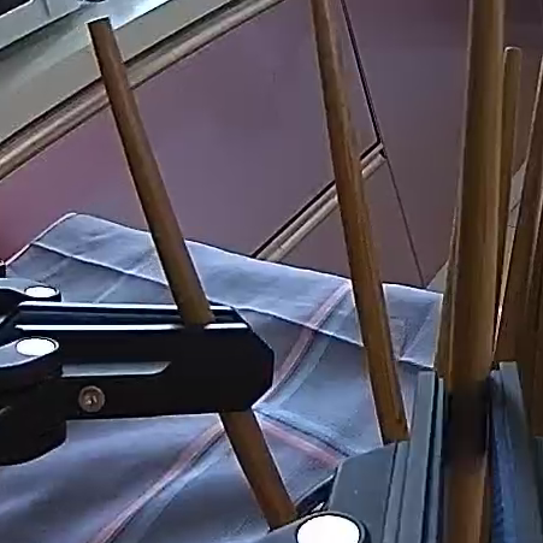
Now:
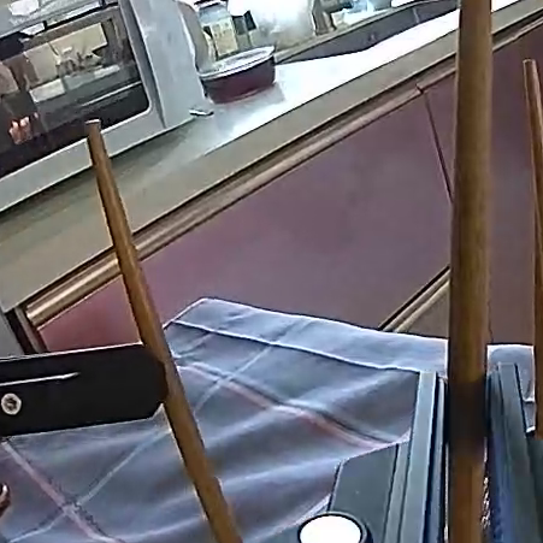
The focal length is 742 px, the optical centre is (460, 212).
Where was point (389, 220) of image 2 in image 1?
[294, 110]
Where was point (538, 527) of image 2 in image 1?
on the gripper
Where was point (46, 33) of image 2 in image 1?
out of view
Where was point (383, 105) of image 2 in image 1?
out of view
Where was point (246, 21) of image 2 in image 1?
out of view
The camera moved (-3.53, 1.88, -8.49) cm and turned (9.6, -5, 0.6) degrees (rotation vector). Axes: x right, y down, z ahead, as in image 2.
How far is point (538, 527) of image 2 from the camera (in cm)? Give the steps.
Same point in image 1: it moves with the camera, so can't triangulate
Depth ≈ 8.3 cm
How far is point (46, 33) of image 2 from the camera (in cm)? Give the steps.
Same point in image 1: out of view, so can't triangulate
Depth ≈ 81.5 cm
